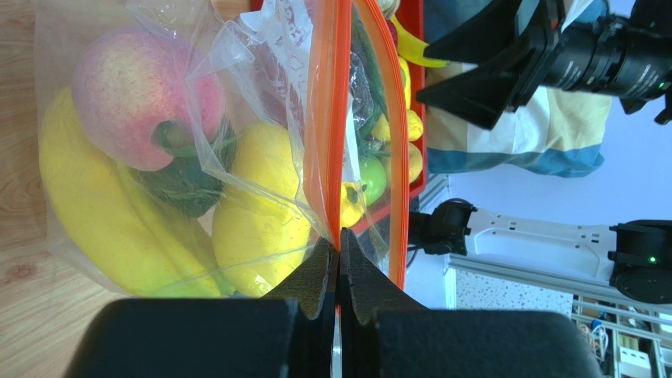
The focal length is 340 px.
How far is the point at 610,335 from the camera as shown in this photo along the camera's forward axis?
11.771ft

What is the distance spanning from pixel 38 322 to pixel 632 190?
0.912 meters

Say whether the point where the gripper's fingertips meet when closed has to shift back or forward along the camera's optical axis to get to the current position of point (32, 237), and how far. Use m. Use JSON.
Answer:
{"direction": "forward", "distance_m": 0.082}

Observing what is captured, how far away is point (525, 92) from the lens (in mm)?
293

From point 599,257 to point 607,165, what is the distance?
32.9 centimetres

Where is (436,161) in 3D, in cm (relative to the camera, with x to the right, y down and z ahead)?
(19.8, -6.4, 70.8)

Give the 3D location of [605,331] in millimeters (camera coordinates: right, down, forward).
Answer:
(2841, 1497, 3621)

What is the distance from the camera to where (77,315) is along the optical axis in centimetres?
25.6

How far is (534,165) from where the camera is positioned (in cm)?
66.3

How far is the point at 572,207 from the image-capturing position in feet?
2.440

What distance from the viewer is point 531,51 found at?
25.4 cm

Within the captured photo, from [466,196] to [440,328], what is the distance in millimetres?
884

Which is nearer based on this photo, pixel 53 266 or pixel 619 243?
pixel 53 266

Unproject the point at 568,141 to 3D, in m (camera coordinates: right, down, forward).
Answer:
(0.414, -0.092, 0.613)

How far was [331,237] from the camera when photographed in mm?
124

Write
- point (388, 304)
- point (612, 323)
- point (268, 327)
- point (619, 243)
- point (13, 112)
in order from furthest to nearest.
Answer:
point (612, 323) → point (619, 243) → point (13, 112) → point (388, 304) → point (268, 327)

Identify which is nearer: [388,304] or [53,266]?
[388,304]

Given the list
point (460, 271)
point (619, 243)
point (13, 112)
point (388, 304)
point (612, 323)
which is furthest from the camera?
point (612, 323)

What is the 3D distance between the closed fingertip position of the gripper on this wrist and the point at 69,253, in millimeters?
224

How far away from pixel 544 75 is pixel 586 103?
0.389 metres

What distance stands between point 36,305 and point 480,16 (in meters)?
0.441

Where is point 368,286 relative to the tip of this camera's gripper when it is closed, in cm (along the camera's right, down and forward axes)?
(0.8, 0.5, -6.3)

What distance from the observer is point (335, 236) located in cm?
12.3

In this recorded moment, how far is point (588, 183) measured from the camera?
705 mm

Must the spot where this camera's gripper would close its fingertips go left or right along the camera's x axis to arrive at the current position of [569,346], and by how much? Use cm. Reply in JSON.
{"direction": "right", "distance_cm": 2.2}

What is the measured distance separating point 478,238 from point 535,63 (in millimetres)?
337

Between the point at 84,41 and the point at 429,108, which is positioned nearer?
the point at 84,41
